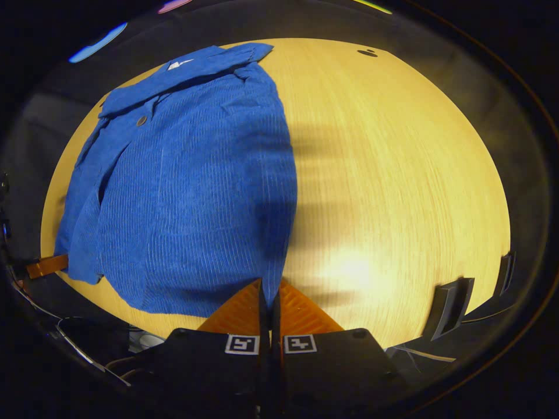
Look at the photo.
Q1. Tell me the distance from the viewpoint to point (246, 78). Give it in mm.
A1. 195

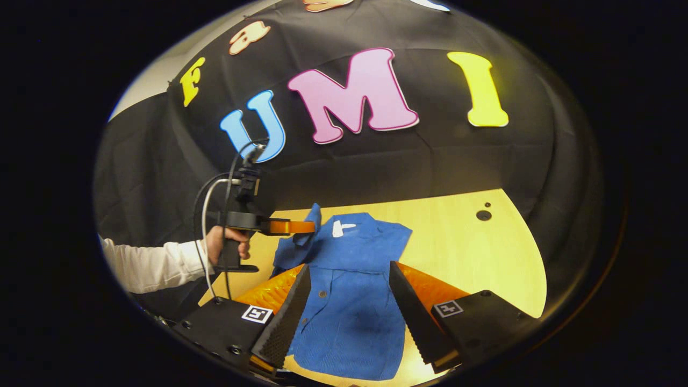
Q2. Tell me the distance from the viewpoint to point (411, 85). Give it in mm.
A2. 357

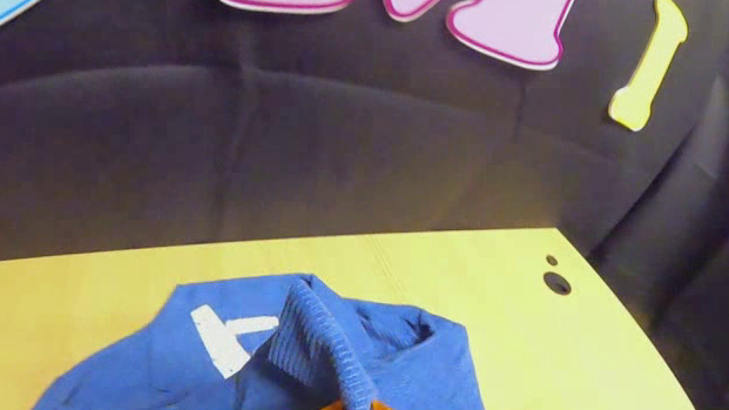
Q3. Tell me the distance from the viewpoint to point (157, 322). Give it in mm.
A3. 312

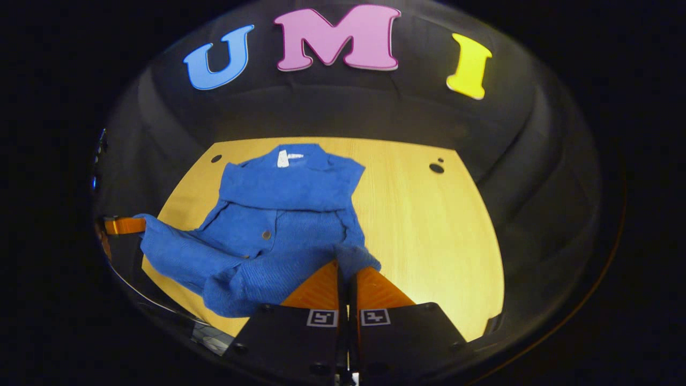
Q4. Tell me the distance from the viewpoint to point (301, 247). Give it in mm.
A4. 320

